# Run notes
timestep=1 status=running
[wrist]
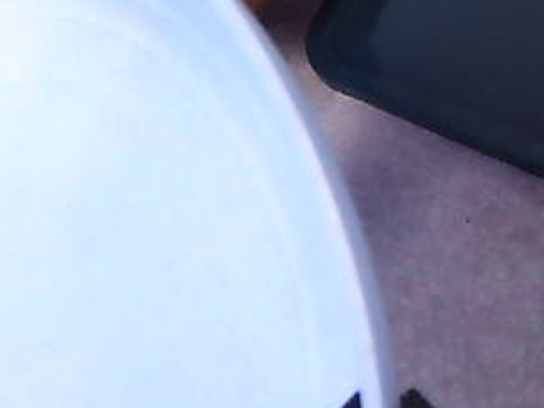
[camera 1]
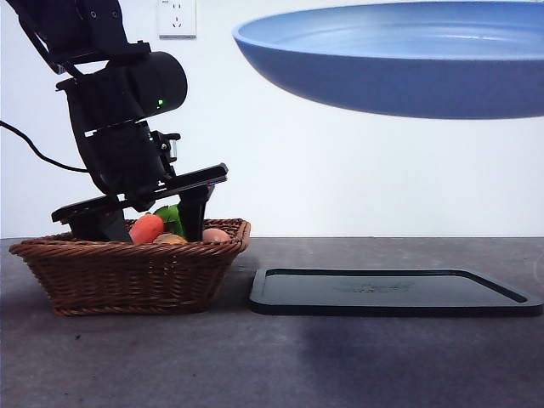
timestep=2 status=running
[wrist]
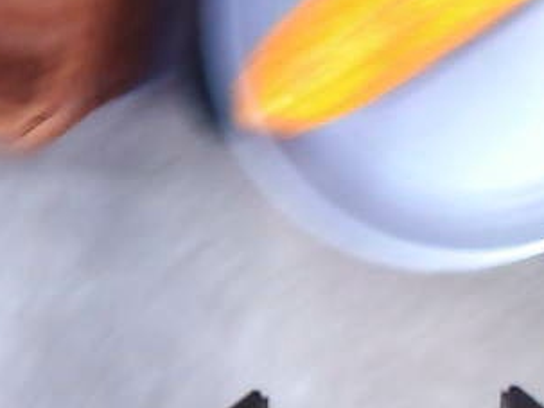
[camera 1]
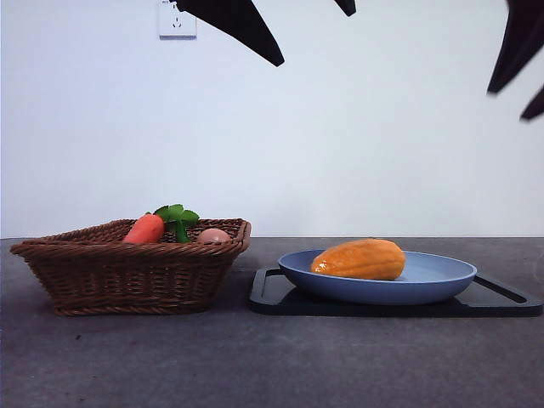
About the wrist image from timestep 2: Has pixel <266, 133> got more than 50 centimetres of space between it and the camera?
No.
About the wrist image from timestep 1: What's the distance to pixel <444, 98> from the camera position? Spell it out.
Thirty-five centimetres.
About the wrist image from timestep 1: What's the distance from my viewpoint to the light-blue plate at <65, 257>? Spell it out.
Eighteen centimetres.
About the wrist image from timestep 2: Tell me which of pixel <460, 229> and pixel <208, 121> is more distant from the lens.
Pixel <208, 121>.
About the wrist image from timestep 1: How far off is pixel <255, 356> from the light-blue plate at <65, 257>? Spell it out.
Five centimetres.
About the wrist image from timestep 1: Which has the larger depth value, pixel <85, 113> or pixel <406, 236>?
Pixel <406, 236>.
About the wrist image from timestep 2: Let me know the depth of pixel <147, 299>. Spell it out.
Thirty-eight centimetres.
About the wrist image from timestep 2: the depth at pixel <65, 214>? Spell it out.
Forty-two centimetres.
